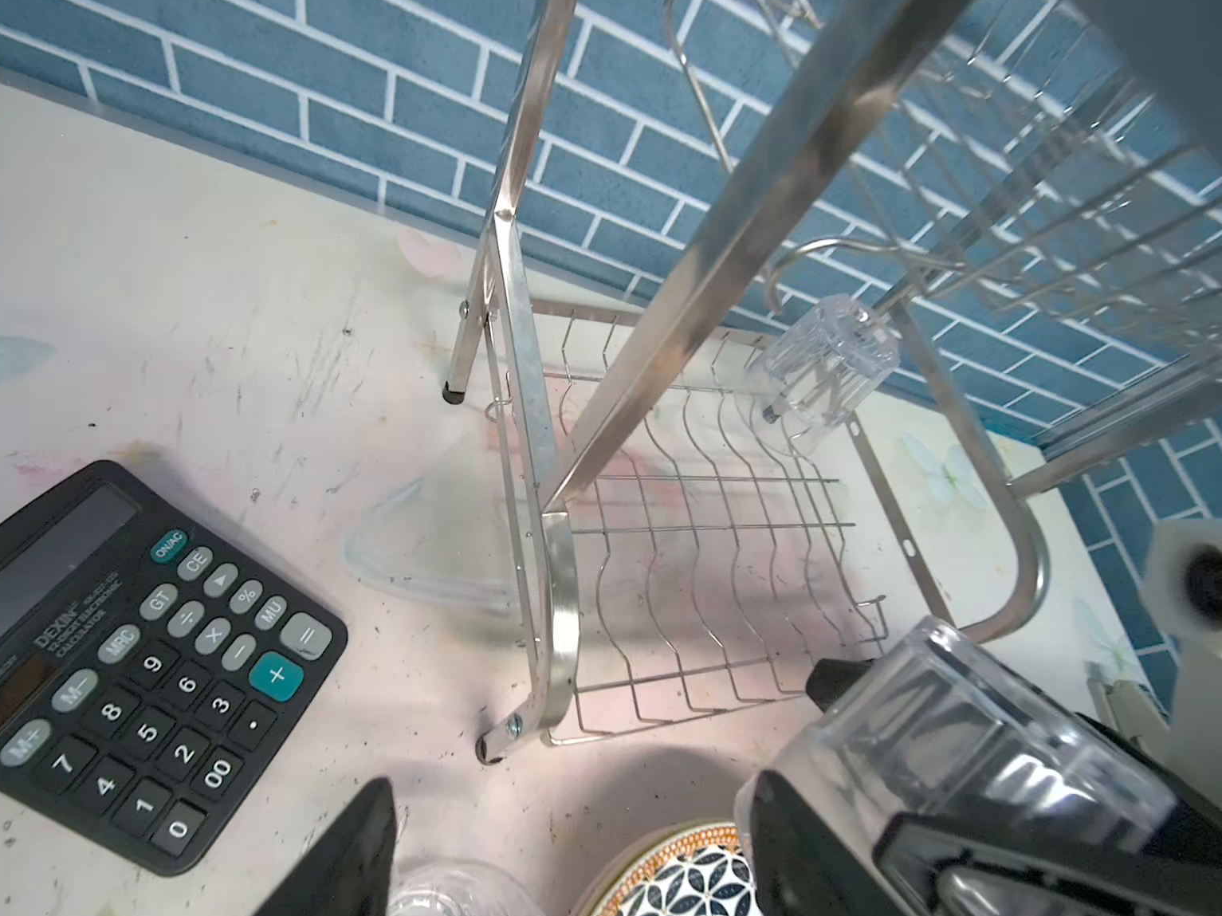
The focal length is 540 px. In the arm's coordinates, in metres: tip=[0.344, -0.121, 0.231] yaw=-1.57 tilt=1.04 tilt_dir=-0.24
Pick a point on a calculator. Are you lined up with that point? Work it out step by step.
Calculator: at (104, 664)
Spot straight below the gripper: (394, 820)
Error right in the image ~ -0.137 m
Error up in the image ~ 0.057 m
Image right, in the arm's axes = (cos(yaw), sin(yaw)) = (cos(-1.57), sin(-1.57)) = (0.001, -1.000)
Image up, in the arm's axes = (-sin(yaw), cos(yaw)) = (1.000, 0.001)
Move = error right * image right + error up * image up = -0.137 * (0.001, -1.000) + 0.057 * (1.000, 0.001) = (0.057, 0.137) m
New position = tip + move = (0.344, -0.121) + (0.057, 0.137) = (0.401, 0.016) m
Distance to move = sqrt(0.057**2 + 0.137**2) = 0.148 m
Lined up (within 0.02 m)? 0.148 >= 0.02, so no
